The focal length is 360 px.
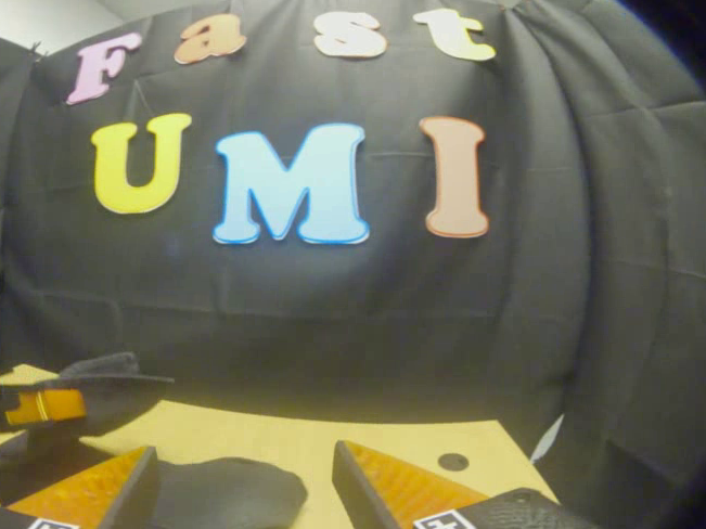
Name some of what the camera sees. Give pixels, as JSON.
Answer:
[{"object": "jeans", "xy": [222, 520]}]

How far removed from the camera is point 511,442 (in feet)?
1.684

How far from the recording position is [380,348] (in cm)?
74.0

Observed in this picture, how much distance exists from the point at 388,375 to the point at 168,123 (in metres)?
0.930

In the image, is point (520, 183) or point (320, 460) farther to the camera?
point (520, 183)

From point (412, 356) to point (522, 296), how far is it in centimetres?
29.7

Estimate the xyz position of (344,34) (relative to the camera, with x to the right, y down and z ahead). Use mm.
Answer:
(42, -713, 764)

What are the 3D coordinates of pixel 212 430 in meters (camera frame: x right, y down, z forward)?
(-0.231, 0.337, 0.510)

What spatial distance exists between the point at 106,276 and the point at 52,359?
16.03 inches

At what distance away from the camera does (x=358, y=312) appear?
2.441 ft

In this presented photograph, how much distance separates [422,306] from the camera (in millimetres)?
741

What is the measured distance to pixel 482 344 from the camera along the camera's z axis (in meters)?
0.732

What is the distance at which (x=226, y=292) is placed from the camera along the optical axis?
754 mm

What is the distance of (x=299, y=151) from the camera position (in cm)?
76.0

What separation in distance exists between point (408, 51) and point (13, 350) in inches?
66.35

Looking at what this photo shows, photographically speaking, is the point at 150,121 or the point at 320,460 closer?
the point at 320,460

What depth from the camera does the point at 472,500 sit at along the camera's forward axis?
0.084 m
